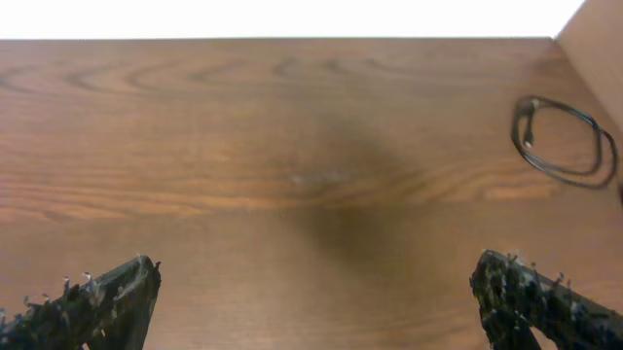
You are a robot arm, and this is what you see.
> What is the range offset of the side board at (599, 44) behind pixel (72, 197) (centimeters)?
Approx. 14.8 centimeters
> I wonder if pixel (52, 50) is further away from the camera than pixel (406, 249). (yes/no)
Yes
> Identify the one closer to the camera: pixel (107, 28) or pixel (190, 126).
Pixel (190, 126)
